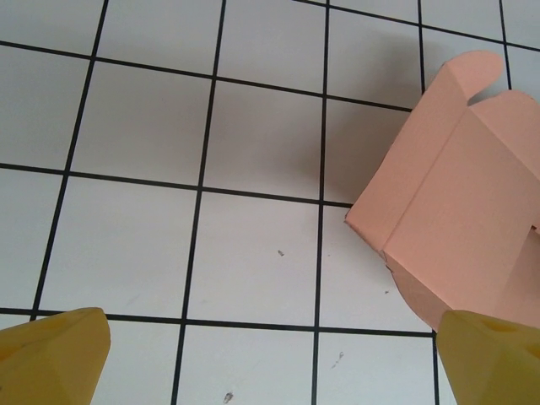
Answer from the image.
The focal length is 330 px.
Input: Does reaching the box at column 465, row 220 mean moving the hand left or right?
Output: right
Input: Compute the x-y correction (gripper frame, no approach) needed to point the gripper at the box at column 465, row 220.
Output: right 15.0 cm, then down 5.3 cm
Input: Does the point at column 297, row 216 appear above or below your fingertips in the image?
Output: above
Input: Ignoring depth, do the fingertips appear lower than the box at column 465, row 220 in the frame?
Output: yes
